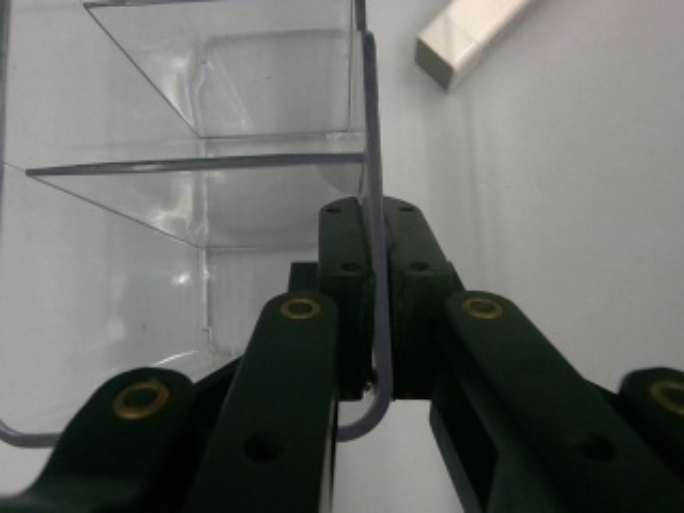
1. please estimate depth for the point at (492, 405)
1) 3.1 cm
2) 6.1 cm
2)
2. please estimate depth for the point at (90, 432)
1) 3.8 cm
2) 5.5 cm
2)
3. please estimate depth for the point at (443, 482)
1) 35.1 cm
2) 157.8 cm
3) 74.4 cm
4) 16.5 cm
4)
